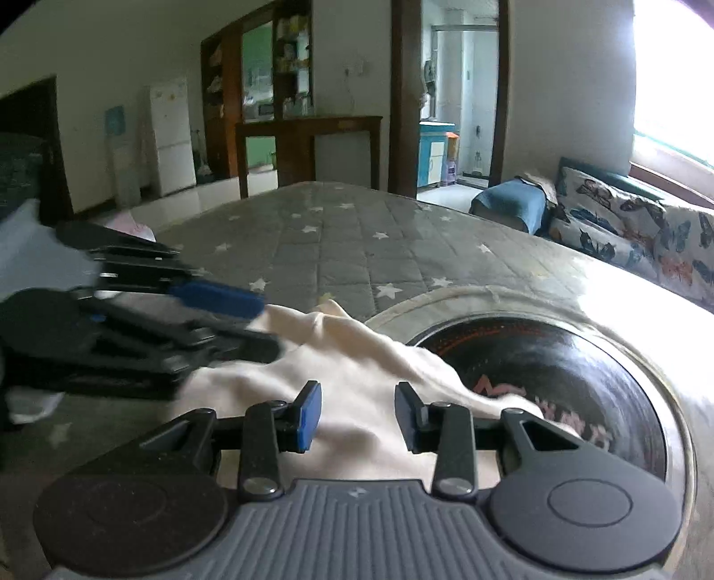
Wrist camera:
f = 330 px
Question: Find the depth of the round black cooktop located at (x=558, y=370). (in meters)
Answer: roughly 0.23 meters

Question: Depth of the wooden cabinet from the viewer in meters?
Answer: roughly 1.87 meters

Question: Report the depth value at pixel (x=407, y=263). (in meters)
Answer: roughly 0.38 meters

